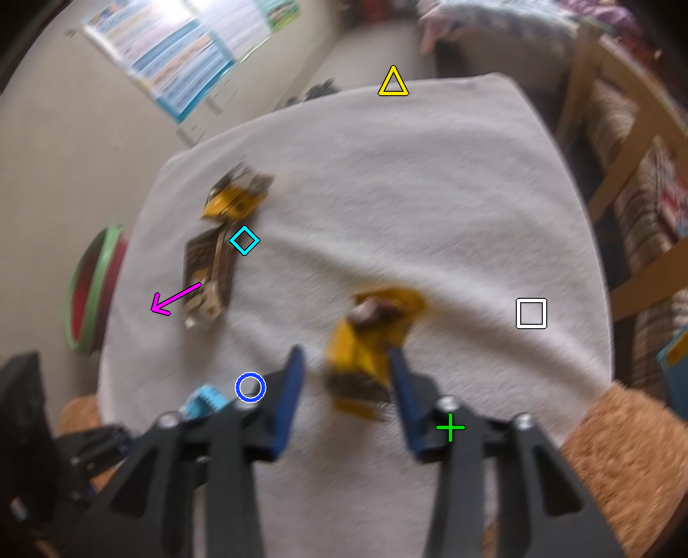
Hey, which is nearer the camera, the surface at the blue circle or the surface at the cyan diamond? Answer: the surface at the blue circle
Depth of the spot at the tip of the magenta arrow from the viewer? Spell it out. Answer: twenty-three centimetres
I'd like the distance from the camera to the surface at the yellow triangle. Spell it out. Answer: ninety-one centimetres
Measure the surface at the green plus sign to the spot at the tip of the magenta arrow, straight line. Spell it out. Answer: twenty-nine centimetres
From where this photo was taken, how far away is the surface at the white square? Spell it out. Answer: thirteen centimetres
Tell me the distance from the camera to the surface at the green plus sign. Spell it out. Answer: seven centimetres
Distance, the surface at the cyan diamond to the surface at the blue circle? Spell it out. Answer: twelve centimetres
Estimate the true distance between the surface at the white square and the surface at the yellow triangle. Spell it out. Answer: one hundred twenty-five centimetres
